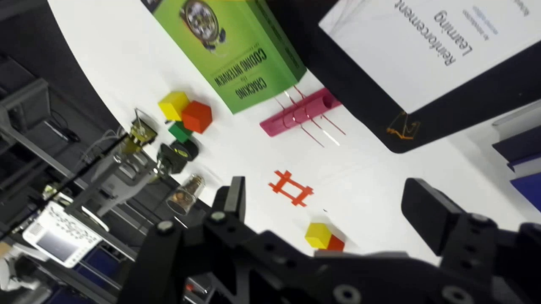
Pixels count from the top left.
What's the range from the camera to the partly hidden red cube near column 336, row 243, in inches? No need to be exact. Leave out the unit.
33
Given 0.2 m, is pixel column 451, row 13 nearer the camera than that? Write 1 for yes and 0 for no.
0
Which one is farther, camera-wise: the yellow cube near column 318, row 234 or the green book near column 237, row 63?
yellow cube
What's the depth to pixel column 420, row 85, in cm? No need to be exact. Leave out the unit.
43
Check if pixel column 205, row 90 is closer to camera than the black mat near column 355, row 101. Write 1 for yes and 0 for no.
0
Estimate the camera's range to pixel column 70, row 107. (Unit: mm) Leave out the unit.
2957
